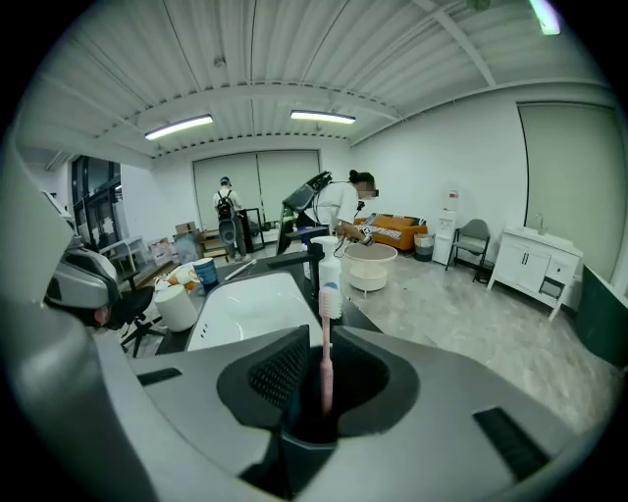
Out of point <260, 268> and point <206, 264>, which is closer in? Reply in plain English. Going with point <206, 264>.
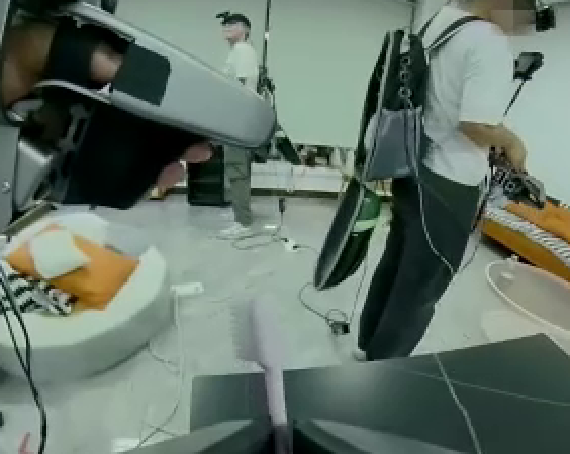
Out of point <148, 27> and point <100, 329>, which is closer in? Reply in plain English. Going with point <100, 329>.
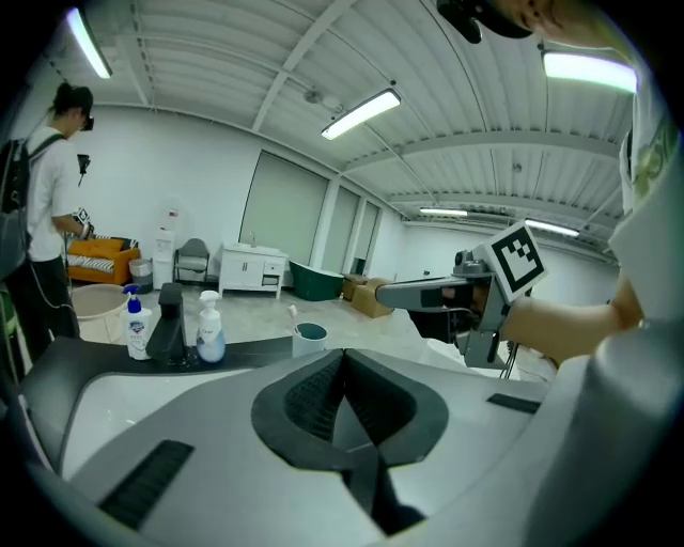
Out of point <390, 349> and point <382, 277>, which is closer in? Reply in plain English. Going with point <390, 349>.
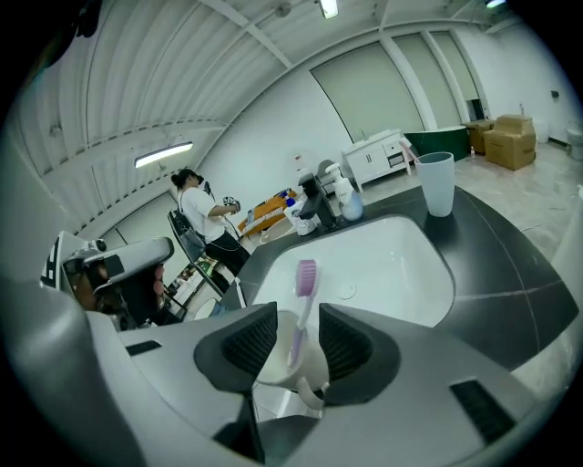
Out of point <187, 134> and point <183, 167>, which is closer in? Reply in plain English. Going with point <187, 134>.
